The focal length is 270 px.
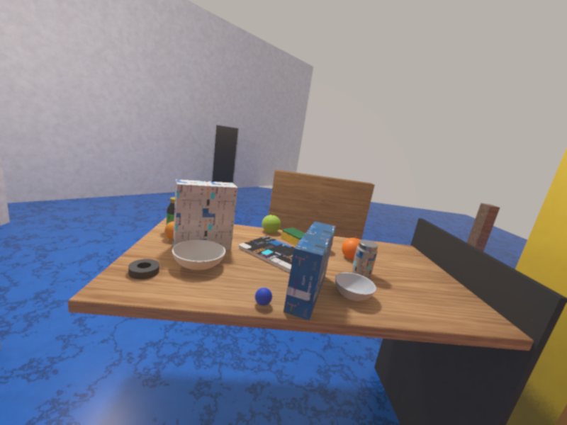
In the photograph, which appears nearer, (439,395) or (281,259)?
(281,259)

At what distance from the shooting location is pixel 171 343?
4.352 ft

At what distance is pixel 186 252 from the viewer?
2.544 ft

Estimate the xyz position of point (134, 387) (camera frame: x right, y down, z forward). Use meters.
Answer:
(-0.598, 0.700, 1.091)

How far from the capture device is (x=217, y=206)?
2.649 ft

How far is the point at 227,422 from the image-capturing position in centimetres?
101.3

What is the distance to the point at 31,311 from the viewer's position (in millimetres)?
1394

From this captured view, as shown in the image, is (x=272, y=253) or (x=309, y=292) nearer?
(x=309, y=292)

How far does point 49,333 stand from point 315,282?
4.685 feet

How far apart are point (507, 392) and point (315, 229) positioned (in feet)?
2.09

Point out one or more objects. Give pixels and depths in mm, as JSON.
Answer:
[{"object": "sponge", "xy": [292, 235], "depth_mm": 990}, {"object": "jar", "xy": [365, 258], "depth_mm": 800}, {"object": "book", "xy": [270, 251], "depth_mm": 872}, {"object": "ball", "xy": [263, 296], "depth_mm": 598}]

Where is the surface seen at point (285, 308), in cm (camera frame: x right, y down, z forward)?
(0.5, 21.2, 60.1)

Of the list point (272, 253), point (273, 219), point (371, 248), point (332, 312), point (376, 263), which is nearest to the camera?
point (332, 312)

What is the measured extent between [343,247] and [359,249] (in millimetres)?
123

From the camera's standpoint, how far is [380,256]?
1.00 m

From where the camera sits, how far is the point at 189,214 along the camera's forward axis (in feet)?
2.56

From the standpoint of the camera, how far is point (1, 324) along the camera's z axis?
1.29 meters

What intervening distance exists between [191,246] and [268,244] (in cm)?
26.1
